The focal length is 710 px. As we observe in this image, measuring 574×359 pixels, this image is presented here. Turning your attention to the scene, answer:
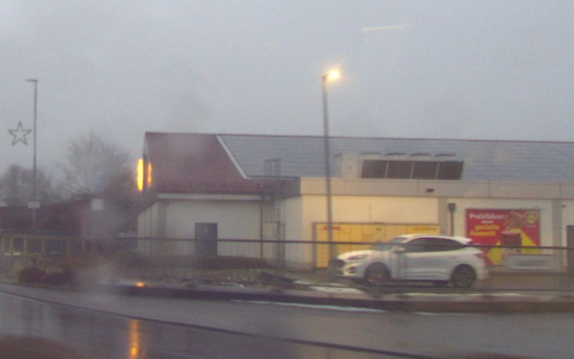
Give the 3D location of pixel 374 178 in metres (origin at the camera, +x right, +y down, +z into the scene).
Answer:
(3.88, -0.04, 34.65)

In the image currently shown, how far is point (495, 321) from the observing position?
50.6ft

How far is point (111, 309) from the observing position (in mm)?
12899

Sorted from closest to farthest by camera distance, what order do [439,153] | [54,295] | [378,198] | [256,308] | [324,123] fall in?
[256,308] < [54,295] < [324,123] < [378,198] < [439,153]

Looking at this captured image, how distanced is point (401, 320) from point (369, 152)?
22085mm

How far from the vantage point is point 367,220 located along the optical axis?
32818 mm

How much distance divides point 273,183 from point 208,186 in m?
4.00

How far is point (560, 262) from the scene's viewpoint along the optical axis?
1583cm

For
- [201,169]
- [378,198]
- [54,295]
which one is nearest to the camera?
[54,295]

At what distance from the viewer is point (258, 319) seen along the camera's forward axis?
1212 cm

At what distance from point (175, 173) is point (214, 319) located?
2806 centimetres

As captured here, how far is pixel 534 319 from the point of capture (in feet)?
50.4

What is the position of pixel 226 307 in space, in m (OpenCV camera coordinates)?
(-1.16, 2.34, 13.47)

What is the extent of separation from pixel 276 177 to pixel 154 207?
8772 mm

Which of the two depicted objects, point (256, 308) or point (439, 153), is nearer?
point (256, 308)

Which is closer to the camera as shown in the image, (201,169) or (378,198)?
(378,198)

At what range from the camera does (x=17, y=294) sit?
1528cm

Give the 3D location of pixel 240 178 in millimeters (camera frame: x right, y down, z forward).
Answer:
(-2643, -85, 39804)

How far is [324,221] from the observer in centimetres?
3233

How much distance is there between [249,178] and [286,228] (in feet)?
19.6

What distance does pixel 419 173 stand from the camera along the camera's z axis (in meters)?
34.9

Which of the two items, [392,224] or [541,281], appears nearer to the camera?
[541,281]

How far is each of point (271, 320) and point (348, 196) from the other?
20.7 metres
